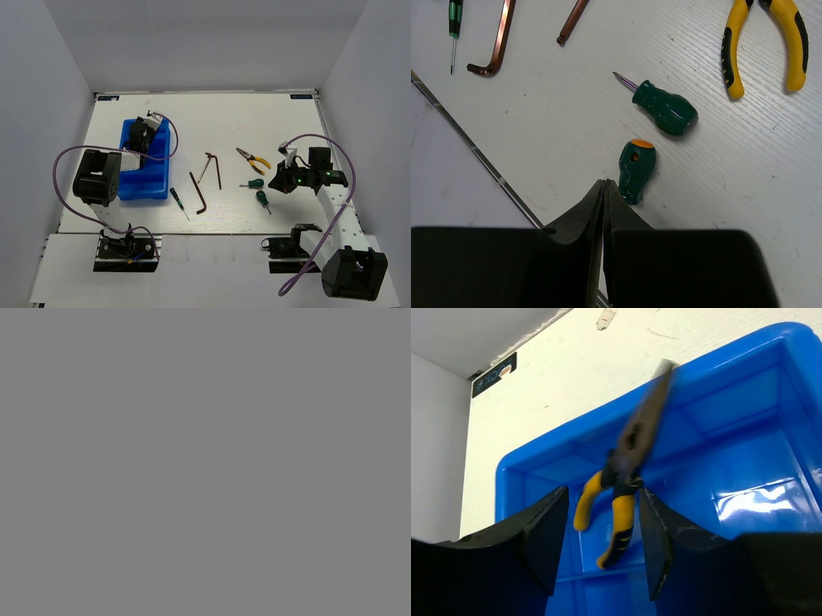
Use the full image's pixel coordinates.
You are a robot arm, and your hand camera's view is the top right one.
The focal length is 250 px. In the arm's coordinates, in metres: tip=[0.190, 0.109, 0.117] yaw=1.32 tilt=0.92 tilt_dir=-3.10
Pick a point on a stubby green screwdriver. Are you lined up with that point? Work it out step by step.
Stubby green screwdriver: pixel (634, 170)
Where the gripper would land if lowered vertically: (641, 174)
Offset right in the image ≈ -0.005 m
Offset up in the image ≈ 0.005 m
Image right, in the arm's axes = (cos(yaw), sin(yaw)) = (cos(1.32), sin(1.32)) = (0.248, 0.969)
Image up, in the arm's axes = (-sin(yaw), cos(yaw)) = (-0.969, 0.248)
Move = offset right × image right + offset up × image up = -0.005 × (0.248, 0.969) + 0.005 × (-0.969, 0.248) = (-0.006, -0.004) m
Target = tip + move = (0.190, 0.109) + (-0.006, -0.004) = (0.184, 0.105) m
Length of the move = √((-0.006)² + (-0.004)²) = 0.007 m
Lined up (within 0.02 m)? 0.007 < 0.02, so yes
